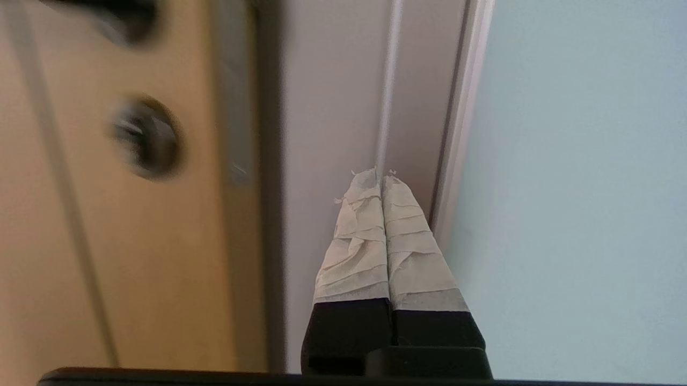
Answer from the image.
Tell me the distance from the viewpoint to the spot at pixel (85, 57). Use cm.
26
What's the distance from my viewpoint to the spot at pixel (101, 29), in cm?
24
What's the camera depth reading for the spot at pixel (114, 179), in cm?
29
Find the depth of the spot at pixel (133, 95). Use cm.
26
